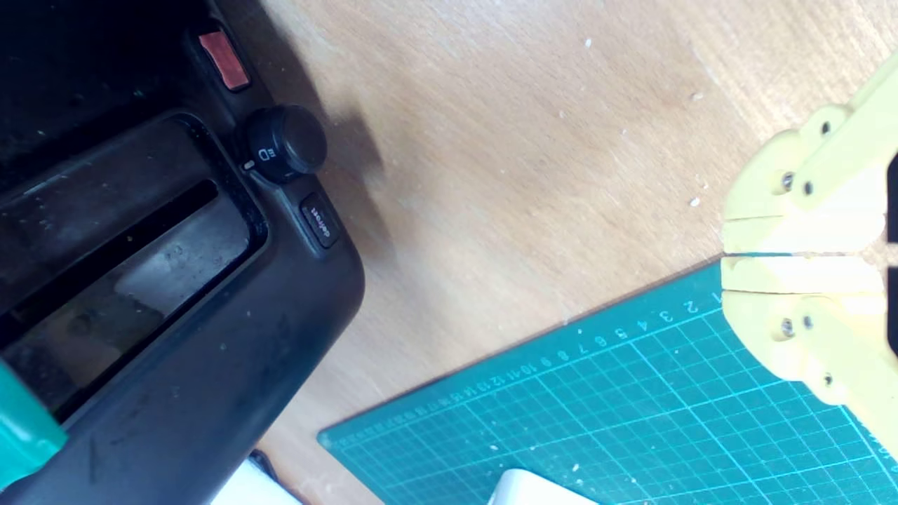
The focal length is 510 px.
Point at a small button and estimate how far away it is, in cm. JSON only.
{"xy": [316, 211], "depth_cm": 30.0}
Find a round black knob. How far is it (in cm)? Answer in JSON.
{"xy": [285, 130], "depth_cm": 25.9}
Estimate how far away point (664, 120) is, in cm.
25.4
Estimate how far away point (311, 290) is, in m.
0.29
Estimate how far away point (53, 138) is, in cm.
19.6
